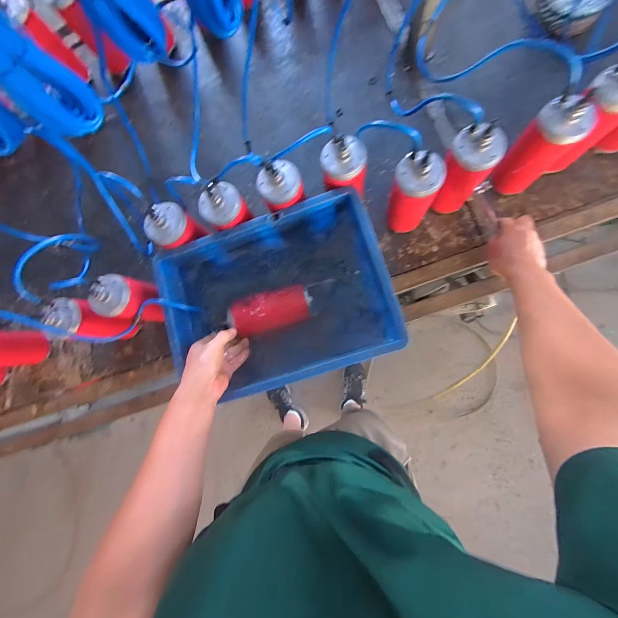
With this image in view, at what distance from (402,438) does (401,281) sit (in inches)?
37.52

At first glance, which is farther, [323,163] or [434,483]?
[434,483]

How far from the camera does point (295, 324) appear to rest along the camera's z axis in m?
0.591

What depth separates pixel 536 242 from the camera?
49.1 cm

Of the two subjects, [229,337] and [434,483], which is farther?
[434,483]

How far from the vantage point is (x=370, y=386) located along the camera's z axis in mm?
1326

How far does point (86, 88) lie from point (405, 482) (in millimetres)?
715

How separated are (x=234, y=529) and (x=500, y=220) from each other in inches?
25.48

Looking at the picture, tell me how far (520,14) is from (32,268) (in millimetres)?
1236

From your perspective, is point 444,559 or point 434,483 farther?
point 434,483

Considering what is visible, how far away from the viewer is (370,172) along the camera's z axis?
2.017ft

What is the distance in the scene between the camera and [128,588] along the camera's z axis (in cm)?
29.2

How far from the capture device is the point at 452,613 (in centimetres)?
16.4

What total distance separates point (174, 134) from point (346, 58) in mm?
455

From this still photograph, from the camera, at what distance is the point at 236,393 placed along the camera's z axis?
0.467 m

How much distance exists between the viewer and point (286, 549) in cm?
24.6

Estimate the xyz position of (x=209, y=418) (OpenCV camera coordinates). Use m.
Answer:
(-0.151, 0.165, 0.426)

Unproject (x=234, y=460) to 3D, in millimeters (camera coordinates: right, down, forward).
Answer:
(-361, 737, 1368)

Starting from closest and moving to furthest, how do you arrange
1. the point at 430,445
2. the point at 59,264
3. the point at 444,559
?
the point at 444,559, the point at 59,264, the point at 430,445

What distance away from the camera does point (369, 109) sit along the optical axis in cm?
63.3

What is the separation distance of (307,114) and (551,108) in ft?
1.557

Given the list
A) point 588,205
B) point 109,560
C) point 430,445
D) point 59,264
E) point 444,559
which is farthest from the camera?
point 430,445

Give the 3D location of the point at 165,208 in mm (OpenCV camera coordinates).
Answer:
(-256, -180, 501)
